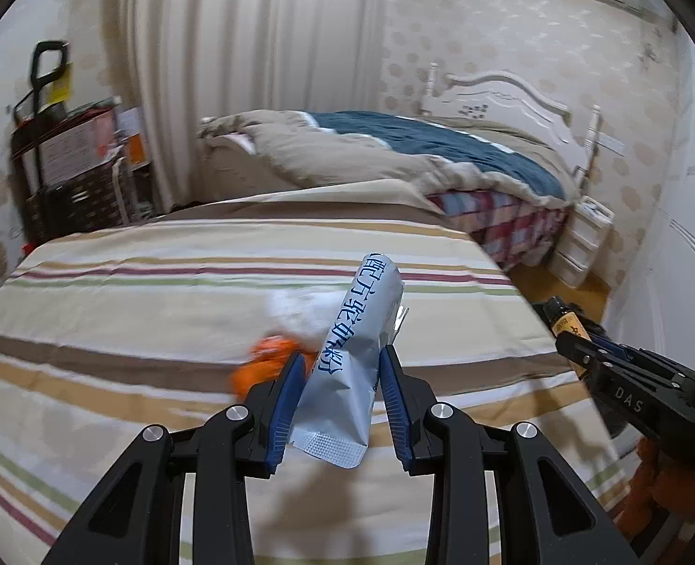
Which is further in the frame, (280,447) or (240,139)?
(240,139)

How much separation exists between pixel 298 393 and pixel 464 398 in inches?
5.99

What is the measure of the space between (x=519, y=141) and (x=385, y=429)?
6.669 ft

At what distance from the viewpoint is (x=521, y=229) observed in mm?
1023

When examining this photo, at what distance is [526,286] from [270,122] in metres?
1.570

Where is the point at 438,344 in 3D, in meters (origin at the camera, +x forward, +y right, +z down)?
(0.241, 0.080, 0.054)

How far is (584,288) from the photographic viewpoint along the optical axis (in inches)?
60.26

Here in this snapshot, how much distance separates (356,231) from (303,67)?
6.720 feet

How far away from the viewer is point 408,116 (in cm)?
245.2

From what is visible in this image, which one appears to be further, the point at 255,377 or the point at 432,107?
the point at 432,107

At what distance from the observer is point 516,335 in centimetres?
25.3

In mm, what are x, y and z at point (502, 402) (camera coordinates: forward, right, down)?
(193, 126, 96)

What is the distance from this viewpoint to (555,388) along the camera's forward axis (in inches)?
7.93

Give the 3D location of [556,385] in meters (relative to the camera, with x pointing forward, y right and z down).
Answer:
(0.203, 0.196, 0.094)

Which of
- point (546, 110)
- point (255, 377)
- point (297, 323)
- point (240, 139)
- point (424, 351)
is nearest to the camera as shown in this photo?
point (255, 377)

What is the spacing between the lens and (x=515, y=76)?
1.521 meters

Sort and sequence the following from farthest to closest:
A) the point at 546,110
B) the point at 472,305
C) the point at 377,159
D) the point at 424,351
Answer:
the point at 546,110 → the point at 377,159 → the point at 472,305 → the point at 424,351

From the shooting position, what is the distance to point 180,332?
22.0cm

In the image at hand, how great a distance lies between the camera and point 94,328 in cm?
20.0

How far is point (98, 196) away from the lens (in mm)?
712

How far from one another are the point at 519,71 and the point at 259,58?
196.9 centimetres

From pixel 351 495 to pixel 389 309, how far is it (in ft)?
0.385

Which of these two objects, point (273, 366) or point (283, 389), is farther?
point (273, 366)
